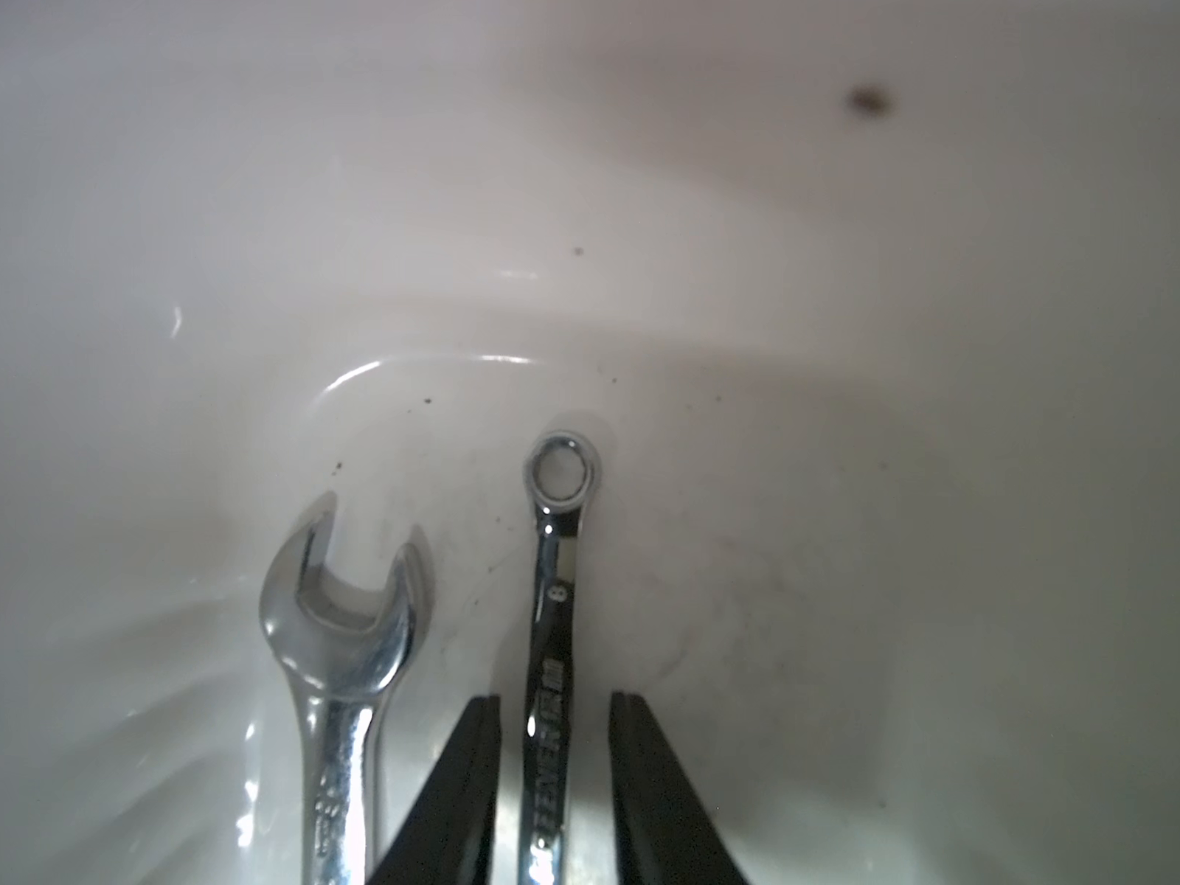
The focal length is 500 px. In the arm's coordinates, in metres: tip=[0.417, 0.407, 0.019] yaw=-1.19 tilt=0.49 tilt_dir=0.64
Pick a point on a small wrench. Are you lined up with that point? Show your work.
Small wrench: at (552, 613)
Spot straight below the gripper: (547, 723)
Offset right in the image ~ 0.001 m
Offset up in the image ~ 0.020 m
Image right, in the arm's axes = (cos(yaw), sin(yaw)) = (cos(-1.19), sin(-1.19)) = (0.372, -0.928)
Image up, in the arm's axes = (-sin(yaw), cos(yaw)) = (0.928, 0.372)
Move = offset right * image right + offset up * image up = 0.001 * (0.372, -0.928) + 0.020 * (0.928, 0.372) = (0.019, 0.007) m
Goal = tip + move = (0.417, 0.407) + (0.019, 0.007) = (0.436, 0.414) m
Length of the move = sqrt(0.019**2 + 0.007**2) = 0.02025 m
Lined up (within 0.02 m)? 0.02025 >= 0.02, so no
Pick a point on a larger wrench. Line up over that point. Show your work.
Larger wrench: at (338, 651)
Spot straight below the gripper: (547, 723)
Offset right in the image ~ -0.042 m
Offset up in the image ~ 0.011 m
Image right, in the arm's axes = (cos(yaw), sin(yaw)) = (cos(-1.19), sin(-1.19)) = (0.372, -0.928)
Image up, in the arm's axes = (-sin(yaw), cos(yaw)) = (0.928, 0.372)
Move = offset right * image right + offset up * image up = -0.042 * (0.372, -0.928) + 0.011 * (0.928, 0.372) = (-0.005, 0.043) m
Goal = tip + move = (0.417, 0.407) + (-0.005, 0.043) = (0.412, 0.450) m
Length of the move = sqrt((-0.005)**2 + 0.043**2) = 0.043 m
Lined up before moving (within 0.02 m)? 0.043 >= 0.02, so no
